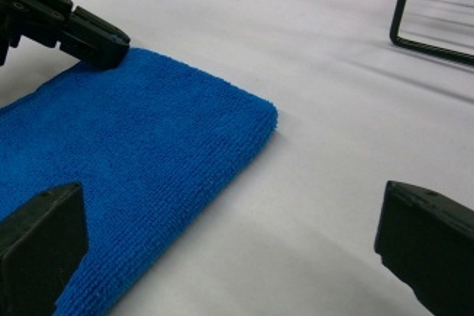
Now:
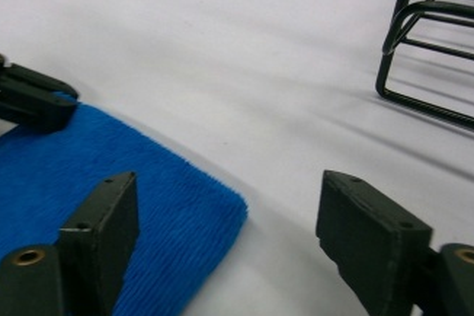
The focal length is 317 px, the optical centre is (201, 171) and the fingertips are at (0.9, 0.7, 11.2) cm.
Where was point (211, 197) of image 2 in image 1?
[248, 106]
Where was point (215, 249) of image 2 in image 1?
[252, 142]
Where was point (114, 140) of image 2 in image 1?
[163, 70]
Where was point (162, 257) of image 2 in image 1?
[207, 145]
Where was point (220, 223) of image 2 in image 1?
[255, 124]
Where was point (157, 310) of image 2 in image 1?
[204, 181]
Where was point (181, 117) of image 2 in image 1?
[218, 61]
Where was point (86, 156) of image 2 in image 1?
[139, 84]
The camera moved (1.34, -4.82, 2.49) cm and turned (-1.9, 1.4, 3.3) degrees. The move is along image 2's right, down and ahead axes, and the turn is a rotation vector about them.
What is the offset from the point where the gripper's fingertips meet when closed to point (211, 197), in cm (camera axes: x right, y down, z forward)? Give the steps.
Match in image 1: (248, 106)
Lens distortion: small
Without the rotation = (248, 106) rotated by (1.9, -1.4, -3.3) degrees = (236, 93)
Parallax in y = 93 - 197 = -104 px
Pixels from centre = 93 - 171 = -78 px
Depth = (focal length · move down - pixels from centre · move ahead) / parallax = (317 · (-4.82) - (-78) · 2.49) / (-104) = (-1527.94 - (-194.22)) / (-104) = -1333.72 / (-104) = 12.8 cm
Right of the camera = (x - centre x) · depth / focal length = (211 - 201) · 12.8 / 317 = 0.4 cm
Down from the camera = (y - centre y) · depth / focal length = (197 - 171) · 12.8 / 317 = 1.0 cm
From the fingertips = (right, down, depth) - fingertips = (0.4, 1.0, 12.8) - (0.9, 0.7, 11.2) = (-0.5, 0.3, 1.6) cm
Between the fingers? maybe
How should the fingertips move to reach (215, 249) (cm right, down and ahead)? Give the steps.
Match in image 1: (252, 142)
Lens distortion: small
Without the rotation = (252, 142) rotated by (1.9, -1.4, -3.3) degrees = (242, 129)
Parallax in y = 129 - 249 = -120 px
Pixels from centre = 129 - 171 = -42 px
Depth = (focal length · move down - pixels from centre · move ahead) / parallax = (317 · (-4.82) - (-42) · 2.49) / (-120) = (-1527.94 - (-104.58)) / (-120) = -1423.36 / (-120) = 11.9 cm
Right of the camera = (x - centre x) · depth / focal length = (215 - 201) · 11.9 / 317 = 0.5 cm
Down from the camera = (y - centre y) · depth / focal length = (249 - 171) · 11.9 / 317 = 2.9 cm
From the fingertips = (right, down, depth) - fingertips = (0.5, 2.9, 11.9) - (0.9, 0.7, 11.2) = (-0.4, 2.2, 0.7) cm
Between the fingers? no
